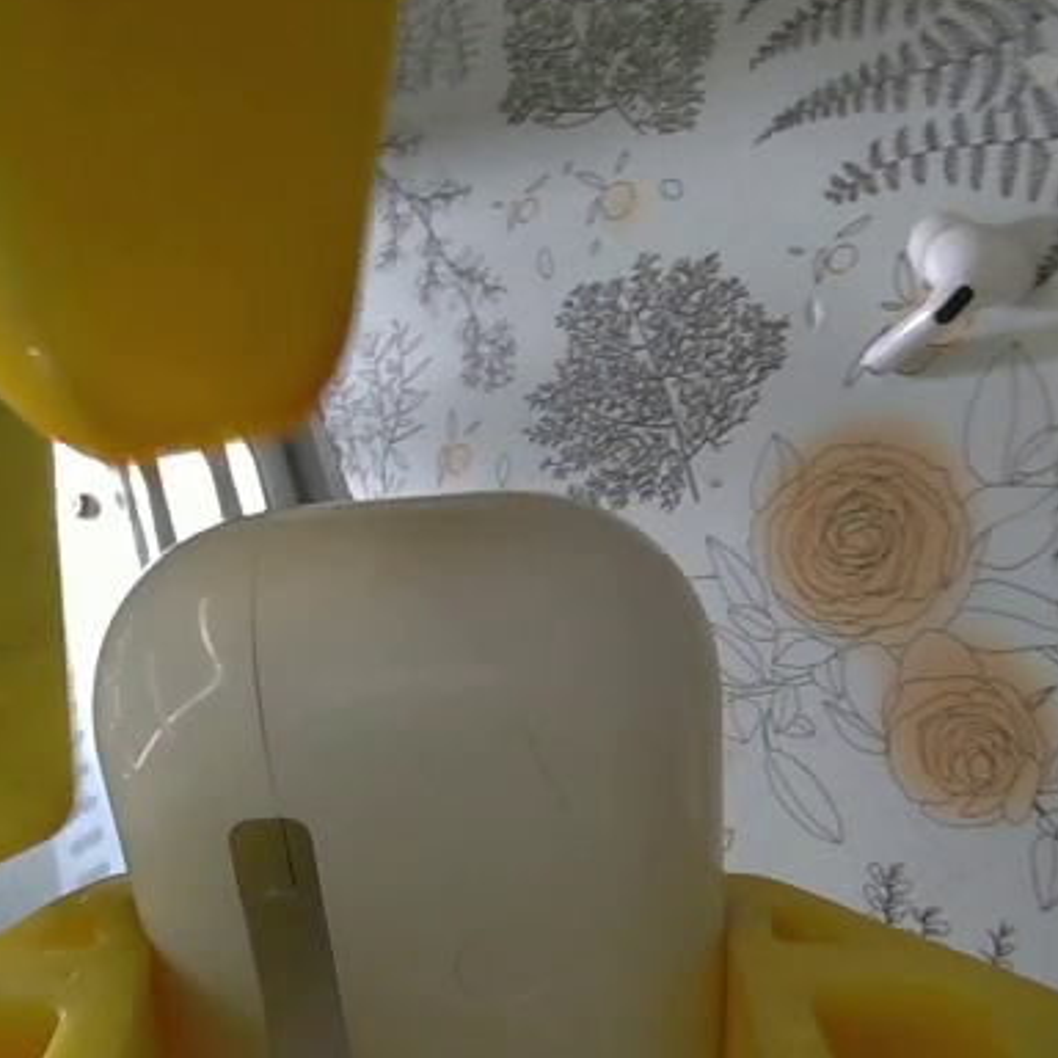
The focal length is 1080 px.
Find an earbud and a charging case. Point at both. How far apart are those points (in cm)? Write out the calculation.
Earbud: pixel (973, 263), depth ~ 18.6 cm
Charging case: pixel (409, 731), depth ~ 6.8 cm
Difference in the image plane ~ 11.3 cm
Depth difference = 18.6 - 6.8 = 11.8 cm
Distance = sqrt(difference in the image plane**2 + depth difference**2) = sqrt(11.3**2 + 11.8**2) = 16.3 cm
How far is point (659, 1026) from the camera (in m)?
0.075
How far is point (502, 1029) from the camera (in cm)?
7.4
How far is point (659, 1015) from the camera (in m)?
0.075
